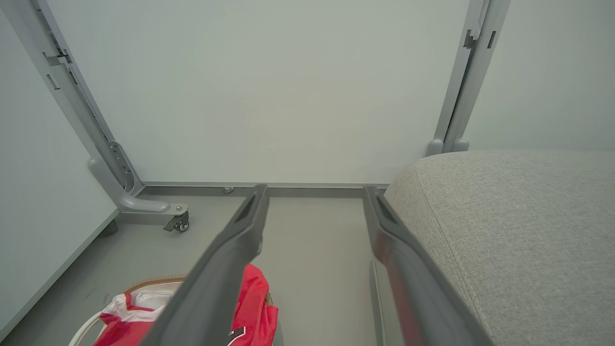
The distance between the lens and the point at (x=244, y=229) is 8.3 centimetres.
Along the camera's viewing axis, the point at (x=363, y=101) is 59.7 centimetres out.
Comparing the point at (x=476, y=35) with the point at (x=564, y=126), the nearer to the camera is the point at (x=476, y=35).
